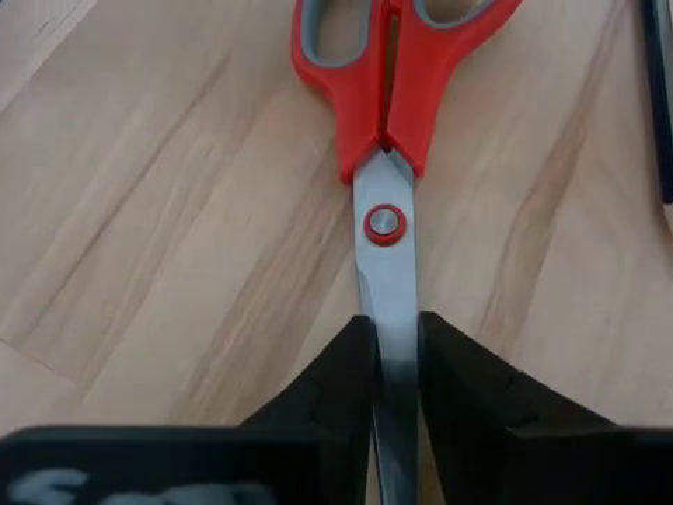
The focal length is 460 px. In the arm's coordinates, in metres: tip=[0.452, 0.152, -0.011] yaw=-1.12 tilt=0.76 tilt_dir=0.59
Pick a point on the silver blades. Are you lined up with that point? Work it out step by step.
Silver blades: at (387, 303)
Going straight down, the gripper lands at: (391, 331)
Gap right in the image ≈ 0.000 m
Gap up in the image ≈ 0.004 m
Image right, in the arm's axes = (cos(yaw), sin(yaw)) = (cos(-1.12), sin(-1.12)) = (0.436, -0.900)
Image up, in the arm's axes = (-sin(yaw), cos(yaw)) = (0.900, 0.436)
Move = gap right × image right + gap up × image up = 0.000 × (0.436, -0.900) + 0.004 × (0.900, 0.436) = (0.004, 0.002) m
Target = tip + move = (0.452, 0.152) + (0.004, 0.002) = (0.456, 0.154) m
Length of the move = √(0.004² + 0.002²) = 0.004 m
Lined up (within 0.02 m)? 0.004 < 0.02, so yes
